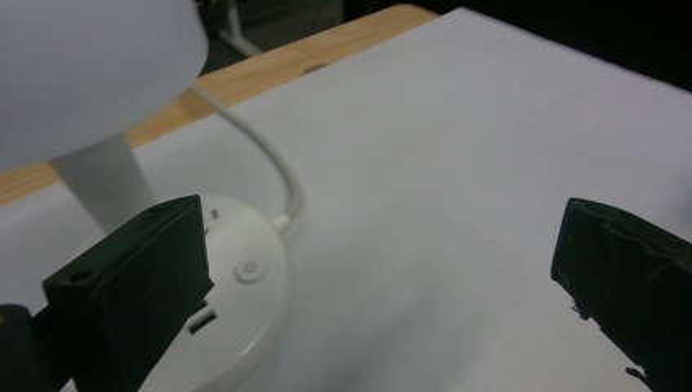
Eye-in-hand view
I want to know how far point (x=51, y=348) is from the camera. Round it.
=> ~0.06 m
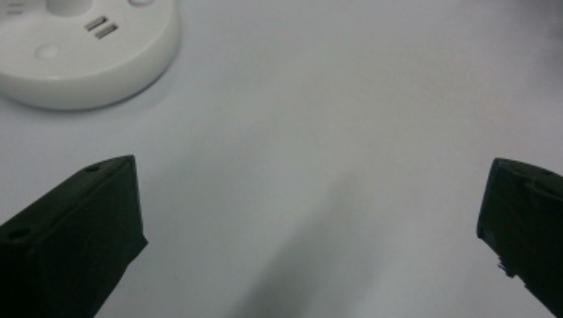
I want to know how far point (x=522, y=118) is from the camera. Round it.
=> ~0.24 m
